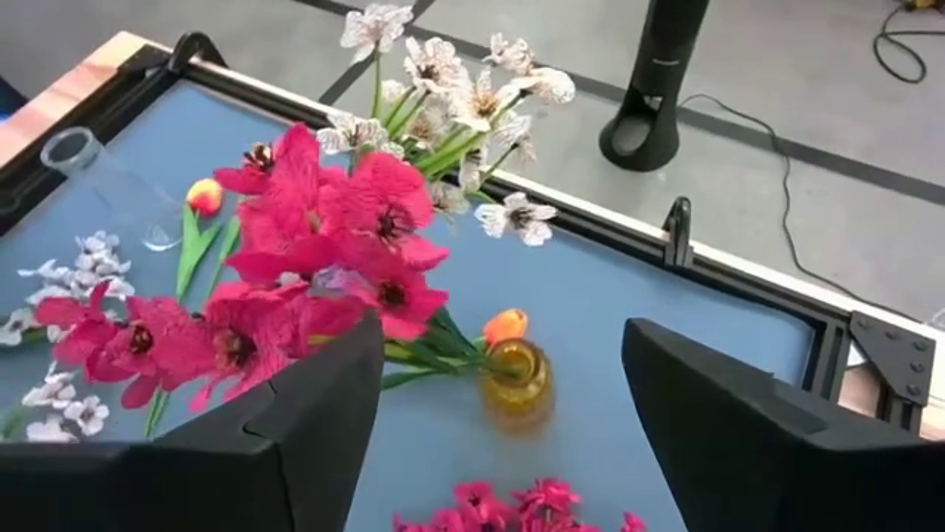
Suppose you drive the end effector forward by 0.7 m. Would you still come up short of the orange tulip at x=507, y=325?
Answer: Nope.
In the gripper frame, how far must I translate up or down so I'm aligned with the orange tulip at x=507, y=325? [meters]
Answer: 0.145 m down.
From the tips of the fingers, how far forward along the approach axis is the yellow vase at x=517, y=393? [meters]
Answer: About 0.186 m.
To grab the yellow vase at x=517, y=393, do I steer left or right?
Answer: Right.
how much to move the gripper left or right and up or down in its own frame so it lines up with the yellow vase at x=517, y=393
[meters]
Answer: 0.023 m right, 0.149 m down.
